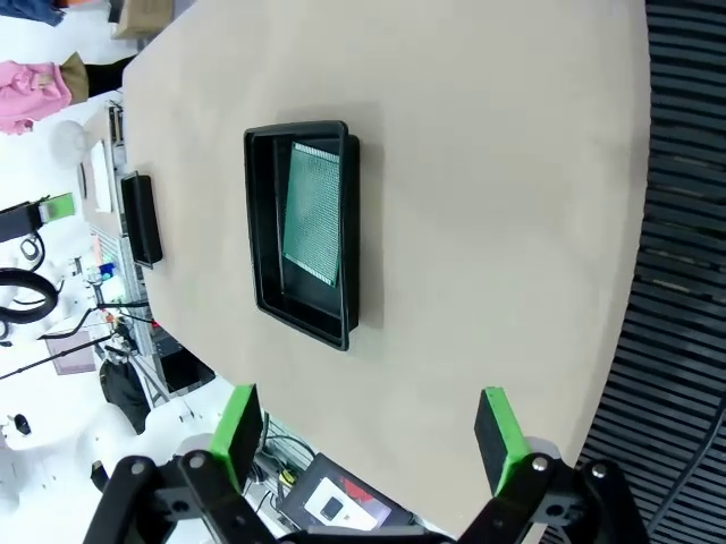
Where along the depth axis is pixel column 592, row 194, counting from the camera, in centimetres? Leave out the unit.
20.0
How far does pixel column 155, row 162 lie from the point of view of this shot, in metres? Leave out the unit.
0.634
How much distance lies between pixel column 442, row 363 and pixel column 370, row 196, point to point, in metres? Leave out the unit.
0.144
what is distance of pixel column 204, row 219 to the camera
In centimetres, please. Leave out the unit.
54.1
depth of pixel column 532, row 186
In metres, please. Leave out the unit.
0.224
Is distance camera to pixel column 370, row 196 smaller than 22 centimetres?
Nope
